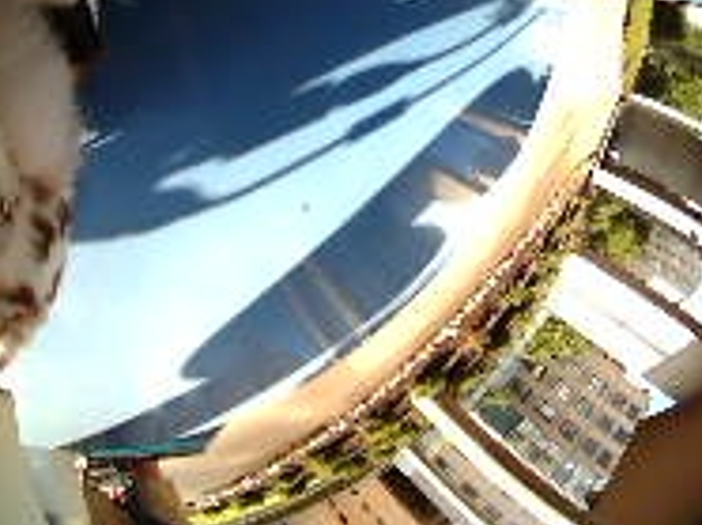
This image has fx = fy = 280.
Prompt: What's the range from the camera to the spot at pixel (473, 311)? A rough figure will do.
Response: about 462 cm

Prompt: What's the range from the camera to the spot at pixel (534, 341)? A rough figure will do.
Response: about 500 cm

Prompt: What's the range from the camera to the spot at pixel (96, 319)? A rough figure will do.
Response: about 13 cm

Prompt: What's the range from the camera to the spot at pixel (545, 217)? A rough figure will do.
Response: about 460 cm

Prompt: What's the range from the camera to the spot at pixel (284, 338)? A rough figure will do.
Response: about 26 cm

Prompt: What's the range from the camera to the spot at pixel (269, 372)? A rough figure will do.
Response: about 29 cm

